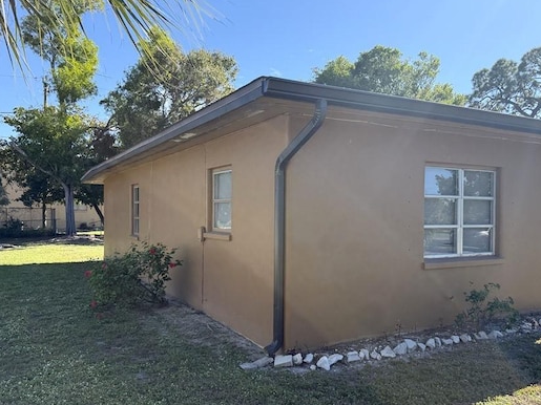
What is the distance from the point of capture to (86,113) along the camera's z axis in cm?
2500

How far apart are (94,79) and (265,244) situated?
23261mm

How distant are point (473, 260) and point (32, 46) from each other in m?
5.61

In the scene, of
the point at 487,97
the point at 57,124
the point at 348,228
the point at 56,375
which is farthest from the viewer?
the point at 487,97

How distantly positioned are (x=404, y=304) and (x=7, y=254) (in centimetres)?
1542

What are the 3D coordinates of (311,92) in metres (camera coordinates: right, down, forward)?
(0.38, -1.02, 3.99)

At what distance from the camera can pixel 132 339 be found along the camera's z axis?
5.33m

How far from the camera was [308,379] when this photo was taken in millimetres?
3973

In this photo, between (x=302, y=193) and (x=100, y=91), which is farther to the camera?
(x=100, y=91)

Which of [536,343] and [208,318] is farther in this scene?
[208,318]

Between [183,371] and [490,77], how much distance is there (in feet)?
112

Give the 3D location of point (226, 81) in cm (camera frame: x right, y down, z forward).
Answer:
(-259, -715, 2553)

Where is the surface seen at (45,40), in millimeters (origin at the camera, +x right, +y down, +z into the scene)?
(-1312, -946, 2569)

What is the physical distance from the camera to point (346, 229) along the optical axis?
16.2ft

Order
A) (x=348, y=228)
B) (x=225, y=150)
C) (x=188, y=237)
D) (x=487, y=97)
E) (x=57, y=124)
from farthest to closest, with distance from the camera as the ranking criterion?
1. (x=487, y=97)
2. (x=57, y=124)
3. (x=188, y=237)
4. (x=225, y=150)
5. (x=348, y=228)

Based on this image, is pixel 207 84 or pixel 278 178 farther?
pixel 207 84

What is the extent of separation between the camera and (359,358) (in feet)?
14.7

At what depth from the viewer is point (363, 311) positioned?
5.04 metres

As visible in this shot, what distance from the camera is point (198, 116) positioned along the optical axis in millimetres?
5116

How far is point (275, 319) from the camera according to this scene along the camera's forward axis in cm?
458

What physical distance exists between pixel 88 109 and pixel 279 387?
24.9 m

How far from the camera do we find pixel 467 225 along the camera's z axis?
5.97 metres

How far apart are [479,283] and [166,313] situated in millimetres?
4766
